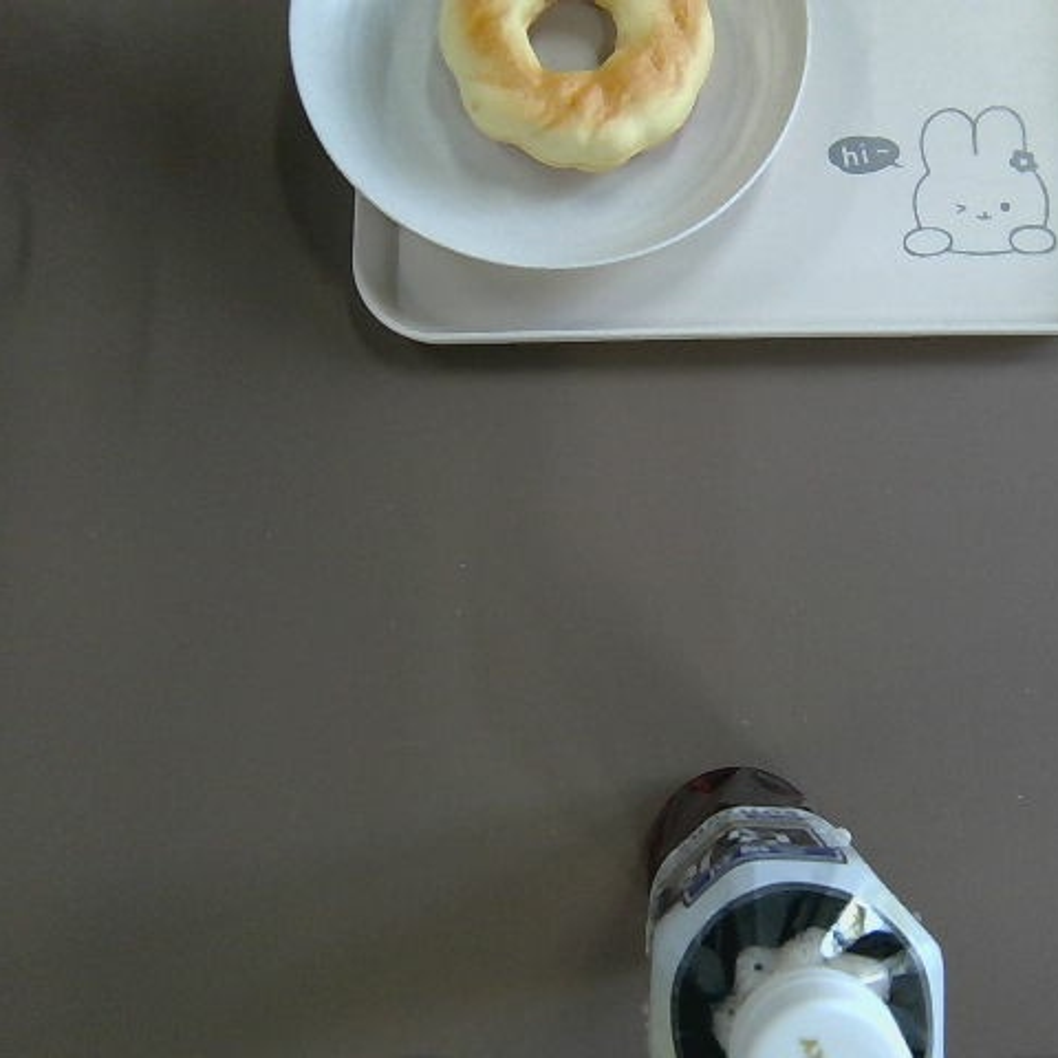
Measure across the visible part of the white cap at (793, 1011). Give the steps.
Real size ≈ 2.6 cm
Edges: (739, 1011), (887, 1011)
Size in the image = 887 - 739 = 148 px
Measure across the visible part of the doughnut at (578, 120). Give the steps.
Real size ≈ 9.3 cm
Edges: (459, 85), (702, 85)
Size in the image = 702 - 459 = 243 px
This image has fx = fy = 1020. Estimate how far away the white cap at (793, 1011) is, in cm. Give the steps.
Depth = focal length * real size / size in the image = 1020 * 2.6 / 148 = 17.9 cm
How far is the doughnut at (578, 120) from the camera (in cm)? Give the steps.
Depth = focal length * real size / size in the image = 1020 * 9.3 / 243 = 39.0 cm
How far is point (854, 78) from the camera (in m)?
0.42
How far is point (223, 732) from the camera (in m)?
0.39
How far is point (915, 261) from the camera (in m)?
0.41
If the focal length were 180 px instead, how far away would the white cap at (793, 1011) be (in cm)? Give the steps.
Depth = focal length * real size / size in the image = 180 * 2.6 / 148 = 3.2 cm
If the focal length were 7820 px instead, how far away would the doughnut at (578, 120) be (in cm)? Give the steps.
Depth = focal length * real size / size in the image = 7820 * 9.3 / 243 = 299.3 cm
